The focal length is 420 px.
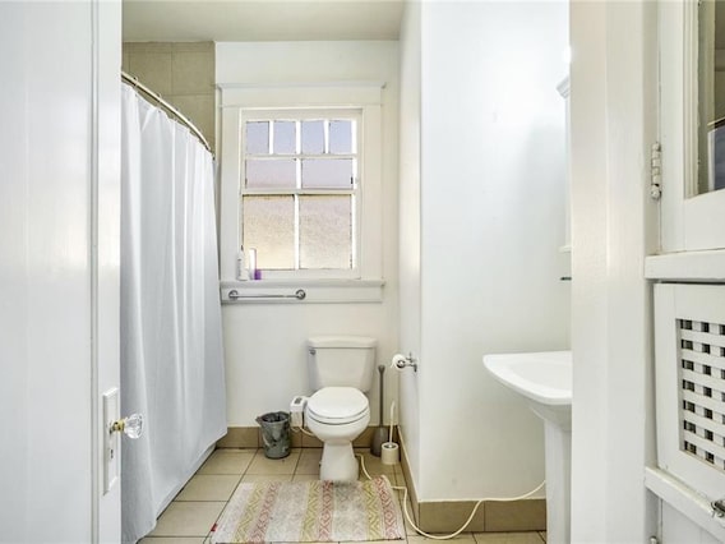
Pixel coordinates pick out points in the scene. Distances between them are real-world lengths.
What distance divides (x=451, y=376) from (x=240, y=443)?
5.29 ft

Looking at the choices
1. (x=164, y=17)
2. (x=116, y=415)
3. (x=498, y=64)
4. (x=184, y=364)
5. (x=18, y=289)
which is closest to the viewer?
(x=18, y=289)

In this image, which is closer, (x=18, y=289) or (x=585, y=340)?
(x=18, y=289)

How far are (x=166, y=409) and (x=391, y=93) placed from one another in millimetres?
2204

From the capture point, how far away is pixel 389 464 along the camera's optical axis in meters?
2.42

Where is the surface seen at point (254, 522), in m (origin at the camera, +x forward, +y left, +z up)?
(1.86, 0.46, -1.09)

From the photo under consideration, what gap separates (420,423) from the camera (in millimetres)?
1769

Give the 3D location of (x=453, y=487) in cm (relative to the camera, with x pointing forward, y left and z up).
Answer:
(176, -38, -90)

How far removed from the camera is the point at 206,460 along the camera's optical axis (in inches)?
99.7

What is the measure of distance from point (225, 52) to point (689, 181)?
9.50ft

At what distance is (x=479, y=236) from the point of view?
1.78 metres

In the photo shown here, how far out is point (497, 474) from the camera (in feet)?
5.80

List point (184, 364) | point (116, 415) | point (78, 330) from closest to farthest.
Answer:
point (78, 330)
point (116, 415)
point (184, 364)

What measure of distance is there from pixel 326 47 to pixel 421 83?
1.30 metres

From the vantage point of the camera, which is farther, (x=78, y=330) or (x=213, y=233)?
(x=213, y=233)

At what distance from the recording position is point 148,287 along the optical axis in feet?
5.95

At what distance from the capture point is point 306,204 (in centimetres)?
283

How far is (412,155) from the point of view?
2017 millimetres

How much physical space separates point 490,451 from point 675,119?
1.54 m

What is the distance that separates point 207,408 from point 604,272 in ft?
7.54

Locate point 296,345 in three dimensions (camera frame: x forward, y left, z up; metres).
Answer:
(2.73, 0.41, -0.47)

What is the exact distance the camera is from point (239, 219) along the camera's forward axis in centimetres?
278

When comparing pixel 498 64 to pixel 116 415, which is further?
pixel 498 64
